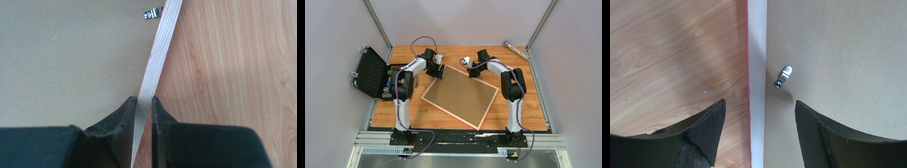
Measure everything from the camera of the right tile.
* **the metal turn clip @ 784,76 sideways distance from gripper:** Right by 2.5 cm
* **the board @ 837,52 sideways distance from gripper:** Right by 7.9 cm
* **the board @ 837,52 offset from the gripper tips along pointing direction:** 4.2 cm
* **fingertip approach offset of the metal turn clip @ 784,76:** 2.4 cm
